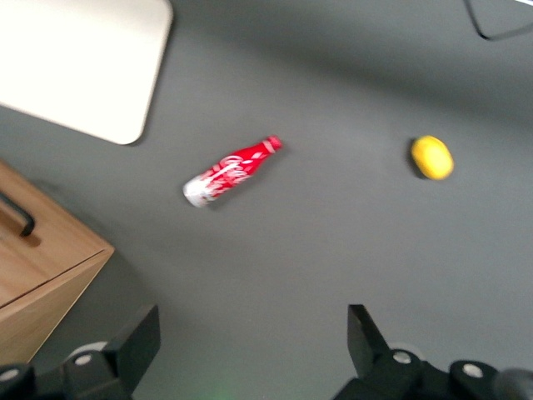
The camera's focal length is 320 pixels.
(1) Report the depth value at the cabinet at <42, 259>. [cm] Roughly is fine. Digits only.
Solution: 49
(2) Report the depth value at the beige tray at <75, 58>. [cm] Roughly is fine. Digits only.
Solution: 57
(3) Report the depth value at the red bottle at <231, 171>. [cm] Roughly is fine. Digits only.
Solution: 56
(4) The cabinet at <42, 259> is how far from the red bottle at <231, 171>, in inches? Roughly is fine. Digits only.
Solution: 13
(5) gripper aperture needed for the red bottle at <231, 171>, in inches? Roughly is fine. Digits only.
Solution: 2
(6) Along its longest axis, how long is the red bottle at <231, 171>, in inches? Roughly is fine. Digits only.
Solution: 8
